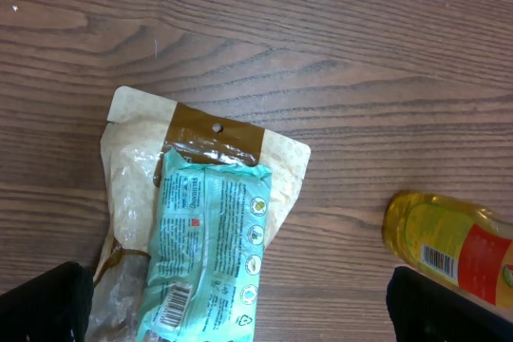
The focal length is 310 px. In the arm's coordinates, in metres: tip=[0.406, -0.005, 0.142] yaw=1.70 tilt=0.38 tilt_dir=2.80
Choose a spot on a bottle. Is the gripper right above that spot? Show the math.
Bottle: at (448, 237)
Where the gripper would land: (204, 203)
Error right in the image ≈ 0.174 m
Error up in the image ≈ -0.027 m
Image right, in the arm's axes = (cos(yaw), sin(yaw)) = (cos(1.70), sin(1.70)) = (-0.129, 0.992)
Image up, in the arm's axes = (-sin(yaw), cos(yaw)) = (-0.992, -0.129)
Move = error right · image right + error up · image up = 0.174 · (-0.129, 0.992) + (-0.027) · (-0.992, -0.129) = (0.004, 0.176) m
Target = tip + move = (0.406, -0.005) + (0.004, 0.176) = (0.410, 0.171) m
Distance to move = √(0.004² + 0.176²) = 0.176 m
Lined up (within 0.02 m)? 0.176 ≥ 0.02, so no
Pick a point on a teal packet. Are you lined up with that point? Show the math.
Teal packet: at (198, 308)
Where the gripper would land: (204, 203)
Error right in the image ≈ -0.006 m
Error up in the image ≈ -0.066 m
Image right, in the arm's axes = (cos(yaw), sin(yaw)) = (cos(1.70), sin(1.70)) = (-0.129, 0.992)
Image up, in the arm's axes = (-sin(yaw), cos(yaw)) = (-0.992, -0.129)
Move = error right · image right + error up · image up = -0.006 · (-0.129, 0.992) + (-0.066) · (-0.992, -0.129) = (0.066, 0.003) m
Target = tip + move = (0.406, -0.005) + (0.066, 0.003) = (0.472, -0.002) m
Distance to move = √(0.066² + 0.003²) = 0.066 m
Lined up (within 0.02 m)? 0.066 ≥ 0.02, so no
